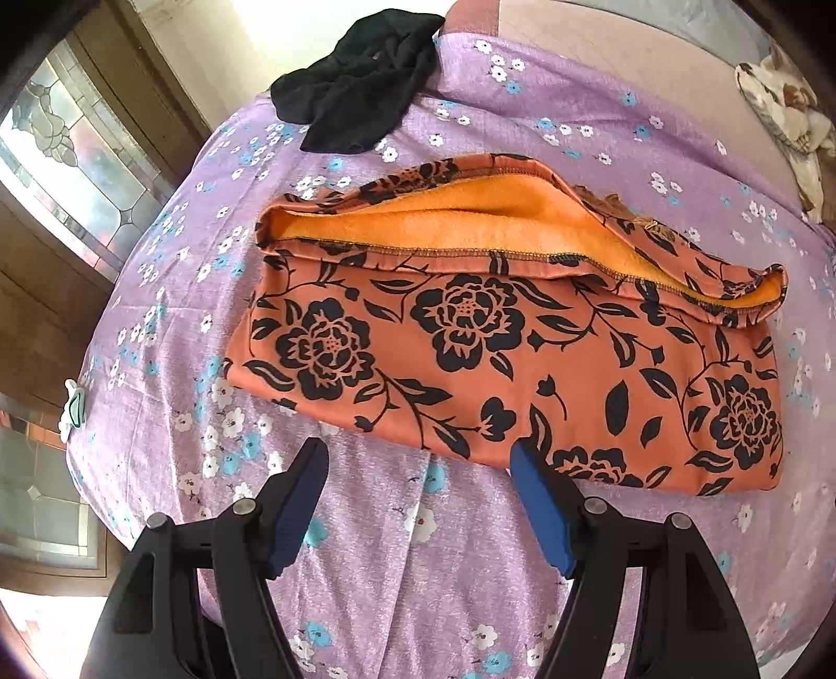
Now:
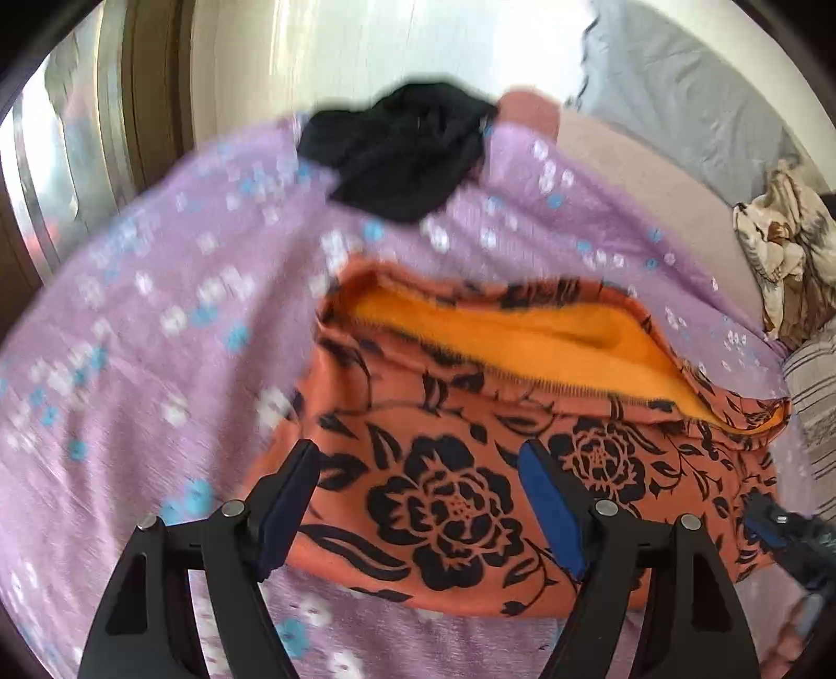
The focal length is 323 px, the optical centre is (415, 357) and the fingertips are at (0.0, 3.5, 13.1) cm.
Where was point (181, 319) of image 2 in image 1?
[207, 269]
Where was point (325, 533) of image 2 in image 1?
[255, 364]
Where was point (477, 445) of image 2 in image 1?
[348, 302]
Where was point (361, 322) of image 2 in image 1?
[283, 239]
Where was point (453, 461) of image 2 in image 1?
[331, 314]
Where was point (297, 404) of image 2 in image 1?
[253, 297]
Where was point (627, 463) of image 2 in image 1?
[501, 313]
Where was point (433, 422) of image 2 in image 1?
[322, 291]
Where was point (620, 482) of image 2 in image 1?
[489, 330]
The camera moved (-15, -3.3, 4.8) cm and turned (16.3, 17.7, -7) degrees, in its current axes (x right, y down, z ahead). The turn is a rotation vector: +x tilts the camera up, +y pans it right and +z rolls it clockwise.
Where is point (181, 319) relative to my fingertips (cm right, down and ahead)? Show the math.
Match in image 1: (207, 269)
Lens distortion: too large to triangulate
Estimated depth ≈ 22.1 cm
Right of the camera ≈ -20.0 cm
Down from the camera ≈ -3.2 cm
Offset = (right, down, depth) - fingertips = (-20.0, -3.2, 22.1) - (0.0, 3.5, 13.1) = (-20.0, -6.7, 9.0) cm
Between the fingers? no
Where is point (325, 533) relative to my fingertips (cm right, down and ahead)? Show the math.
Match in image 1: (255, 364)
Lens distortion: too large to triangulate
Estimated depth ≈ 12.4 cm
Right of the camera ≈ -4.0 cm
Down from the camera ≈ 7.8 cm
Offset = (right, down, depth) - fingertips = (-4.0, 7.8, 12.4) - (0.0, 3.5, 13.1) = (-4.0, 4.3, -0.7) cm
Between the fingers? no
